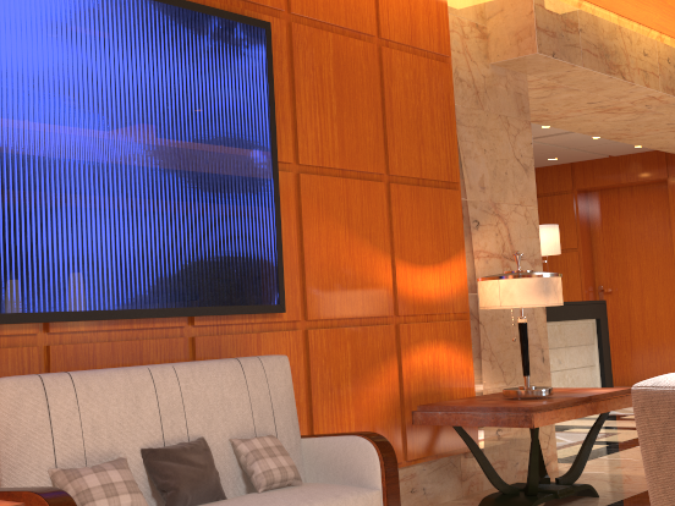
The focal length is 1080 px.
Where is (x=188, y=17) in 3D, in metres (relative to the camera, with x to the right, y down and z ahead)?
(-0.69, -1.09, 4.93)

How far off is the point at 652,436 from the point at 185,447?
266 centimetres

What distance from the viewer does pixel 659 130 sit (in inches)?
415

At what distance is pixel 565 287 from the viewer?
1510 cm

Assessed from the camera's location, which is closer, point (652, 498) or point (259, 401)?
point (652, 498)

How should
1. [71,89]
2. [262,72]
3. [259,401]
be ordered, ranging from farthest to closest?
[262,72]
[259,401]
[71,89]

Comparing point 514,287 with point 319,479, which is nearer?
point 319,479

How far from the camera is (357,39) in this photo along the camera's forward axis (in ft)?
19.8

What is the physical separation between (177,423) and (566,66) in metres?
4.35

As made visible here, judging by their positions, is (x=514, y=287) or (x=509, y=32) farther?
(x=509, y=32)

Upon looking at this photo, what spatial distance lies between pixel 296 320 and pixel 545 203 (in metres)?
10.4

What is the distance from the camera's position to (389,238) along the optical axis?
6.16 m

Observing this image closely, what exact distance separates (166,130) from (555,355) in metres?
7.12

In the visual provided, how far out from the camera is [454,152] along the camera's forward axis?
6753mm

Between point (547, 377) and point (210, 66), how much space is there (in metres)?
3.64

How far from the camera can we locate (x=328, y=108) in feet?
19.0

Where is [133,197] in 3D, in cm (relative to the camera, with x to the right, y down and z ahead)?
(-87, -24, 458)

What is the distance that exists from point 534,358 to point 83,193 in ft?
13.0

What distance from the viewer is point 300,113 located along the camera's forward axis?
5.59 m

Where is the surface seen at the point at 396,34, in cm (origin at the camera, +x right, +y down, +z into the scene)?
(35, -129, 636)

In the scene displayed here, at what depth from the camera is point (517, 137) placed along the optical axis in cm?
751

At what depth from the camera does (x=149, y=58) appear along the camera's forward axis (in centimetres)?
471

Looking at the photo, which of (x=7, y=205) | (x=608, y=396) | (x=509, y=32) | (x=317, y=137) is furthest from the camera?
(x=509, y=32)
